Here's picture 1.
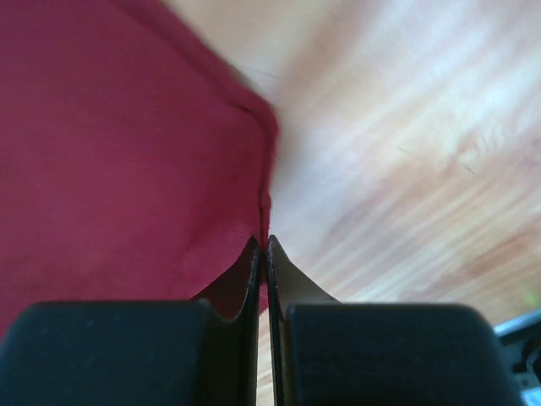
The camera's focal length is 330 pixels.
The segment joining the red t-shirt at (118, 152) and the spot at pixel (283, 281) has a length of 156 millimetres.
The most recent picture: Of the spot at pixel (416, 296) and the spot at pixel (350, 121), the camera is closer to the spot at pixel (350, 121).
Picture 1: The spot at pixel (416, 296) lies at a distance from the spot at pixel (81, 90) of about 271 millimetres.
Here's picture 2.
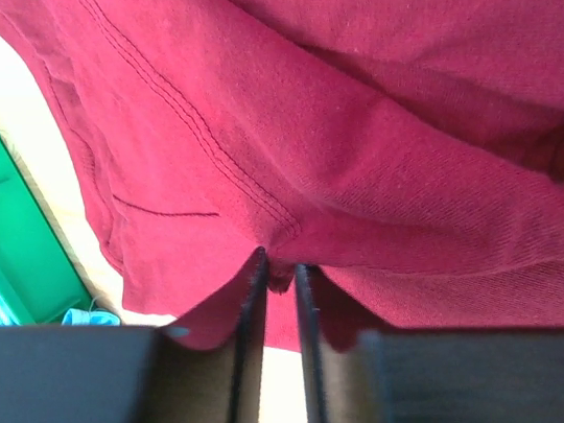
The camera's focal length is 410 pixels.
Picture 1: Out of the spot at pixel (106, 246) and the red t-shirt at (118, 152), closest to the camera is the red t-shirt at (118, 152).
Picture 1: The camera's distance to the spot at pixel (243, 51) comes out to 170 millimetres.
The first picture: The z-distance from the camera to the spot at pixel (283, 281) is 93 millimetres.
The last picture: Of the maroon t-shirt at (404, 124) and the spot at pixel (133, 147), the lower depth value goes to the maroon t-shirt at (404, 124).
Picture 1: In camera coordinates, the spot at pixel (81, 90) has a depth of 179 millimetres.
